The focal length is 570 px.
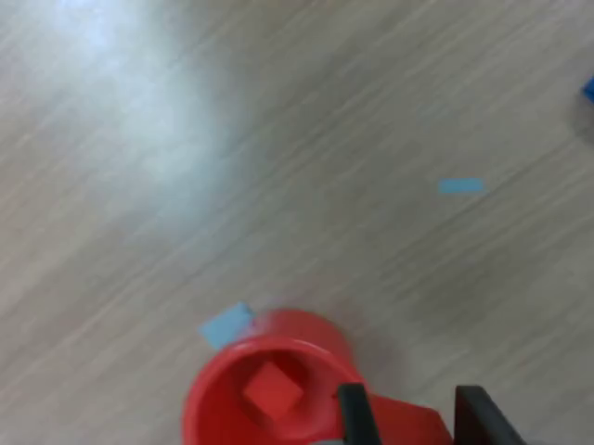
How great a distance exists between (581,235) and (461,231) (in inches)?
2.60

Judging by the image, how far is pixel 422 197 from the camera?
0.33m

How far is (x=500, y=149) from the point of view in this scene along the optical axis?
31.9 cm

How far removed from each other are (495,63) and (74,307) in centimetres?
28.3

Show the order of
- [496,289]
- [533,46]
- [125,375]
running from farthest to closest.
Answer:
[125,375], [496,289], [533,46]

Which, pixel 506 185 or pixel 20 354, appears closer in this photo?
pixel 506 185

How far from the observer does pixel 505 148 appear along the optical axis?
0.32 meters

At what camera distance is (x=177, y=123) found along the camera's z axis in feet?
1.08

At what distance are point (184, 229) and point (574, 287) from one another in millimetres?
229

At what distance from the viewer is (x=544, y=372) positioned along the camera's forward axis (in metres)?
0.34

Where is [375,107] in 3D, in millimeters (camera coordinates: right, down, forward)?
(45, -66, 320)

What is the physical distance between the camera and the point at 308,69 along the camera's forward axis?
31.9 centimetres

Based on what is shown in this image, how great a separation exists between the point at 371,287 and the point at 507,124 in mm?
119

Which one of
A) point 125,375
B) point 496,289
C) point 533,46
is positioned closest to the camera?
point 533,46

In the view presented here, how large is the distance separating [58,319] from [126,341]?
4.4 cm

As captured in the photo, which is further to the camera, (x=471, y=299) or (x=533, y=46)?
(x=471, y=299)

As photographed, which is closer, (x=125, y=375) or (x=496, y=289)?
(x=496, y=289)

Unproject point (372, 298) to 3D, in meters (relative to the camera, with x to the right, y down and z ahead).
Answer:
(0.045, 0.044, 0.336)

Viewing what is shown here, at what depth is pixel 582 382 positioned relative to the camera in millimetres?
336

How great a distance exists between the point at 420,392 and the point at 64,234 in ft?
0.77

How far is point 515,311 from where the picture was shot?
1.089 feet

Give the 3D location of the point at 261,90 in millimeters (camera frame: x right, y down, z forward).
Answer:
(-20, -76, 322)

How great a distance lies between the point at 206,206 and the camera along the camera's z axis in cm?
33.4
